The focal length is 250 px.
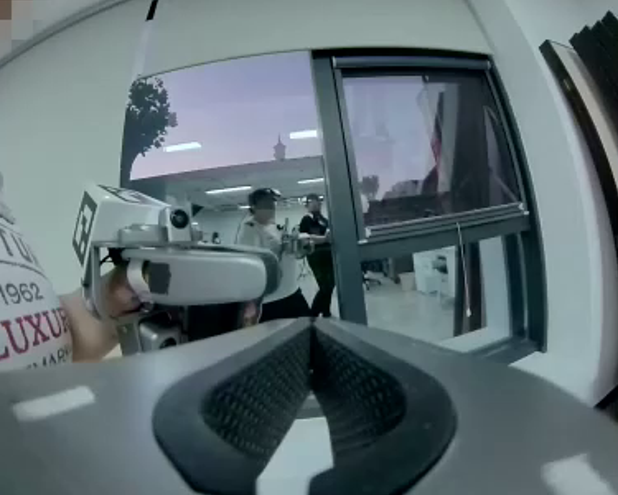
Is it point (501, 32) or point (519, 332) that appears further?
point (519, 332)

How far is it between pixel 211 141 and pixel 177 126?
0.567 feet

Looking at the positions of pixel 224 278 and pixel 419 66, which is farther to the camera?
pixel 419 66

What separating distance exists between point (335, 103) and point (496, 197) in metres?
0.842

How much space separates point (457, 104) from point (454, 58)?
0.754 ft

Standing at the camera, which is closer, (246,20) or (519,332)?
(246,20)

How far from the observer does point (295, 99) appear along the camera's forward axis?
863 millimetres

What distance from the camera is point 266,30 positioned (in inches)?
30.97

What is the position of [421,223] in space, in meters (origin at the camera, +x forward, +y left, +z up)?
(0.902, -0.429, 0.082)

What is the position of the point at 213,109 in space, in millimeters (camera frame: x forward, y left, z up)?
(861, 390, 537)

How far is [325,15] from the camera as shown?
2.603ft

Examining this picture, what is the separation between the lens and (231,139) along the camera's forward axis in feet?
2.880

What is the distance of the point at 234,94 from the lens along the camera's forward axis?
2.803 feet

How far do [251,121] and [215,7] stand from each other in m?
0.627

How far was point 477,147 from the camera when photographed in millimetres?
951

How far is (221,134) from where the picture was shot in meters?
0.875

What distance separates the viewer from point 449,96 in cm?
93.8

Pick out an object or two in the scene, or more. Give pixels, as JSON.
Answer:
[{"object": "glass", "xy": [426, 154]}]
